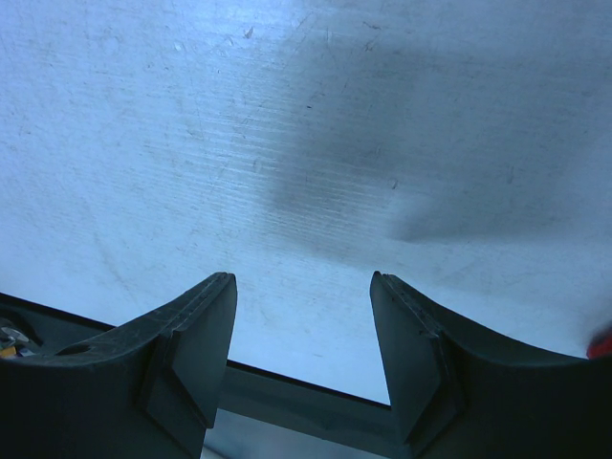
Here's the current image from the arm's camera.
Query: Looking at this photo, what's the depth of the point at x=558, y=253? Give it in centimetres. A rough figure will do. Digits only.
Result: 14
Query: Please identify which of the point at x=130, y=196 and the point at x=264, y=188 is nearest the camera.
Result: point at x=264, y=188
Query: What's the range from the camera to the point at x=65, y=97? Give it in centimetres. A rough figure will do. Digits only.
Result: 15
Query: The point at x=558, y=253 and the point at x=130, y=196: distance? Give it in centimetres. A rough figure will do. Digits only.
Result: 19
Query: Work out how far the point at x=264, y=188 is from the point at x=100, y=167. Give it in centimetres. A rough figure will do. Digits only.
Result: 8
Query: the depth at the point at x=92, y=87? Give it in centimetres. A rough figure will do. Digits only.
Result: 14
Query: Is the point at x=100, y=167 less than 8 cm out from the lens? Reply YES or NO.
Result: NO
